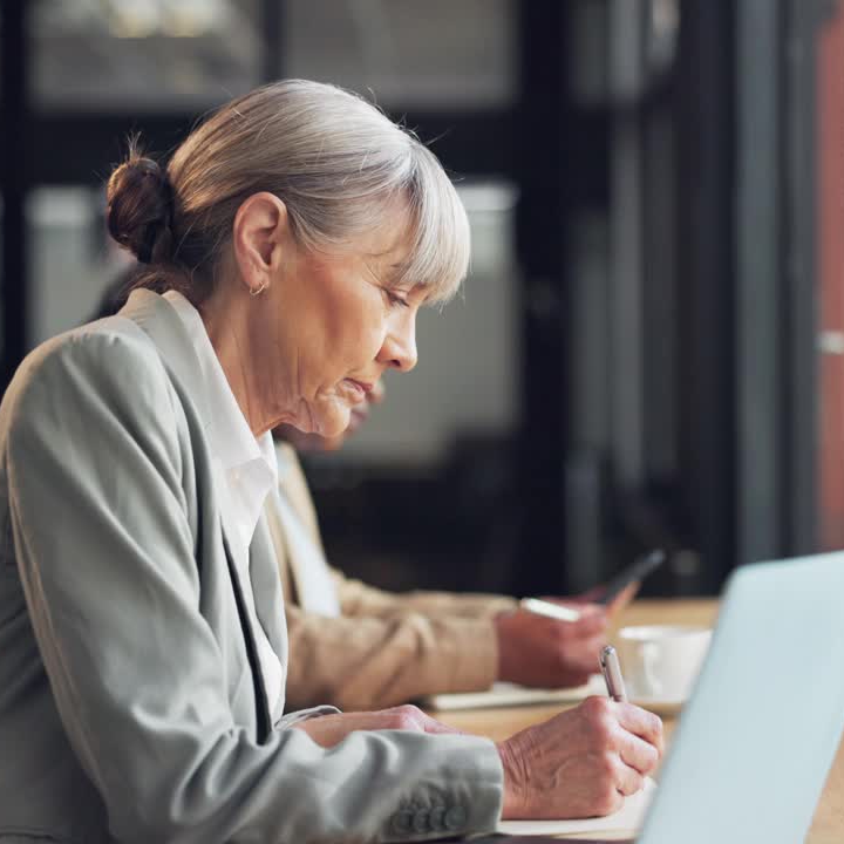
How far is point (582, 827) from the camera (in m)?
1.177
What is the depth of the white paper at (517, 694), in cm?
183.2
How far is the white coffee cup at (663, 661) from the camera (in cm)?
170.0
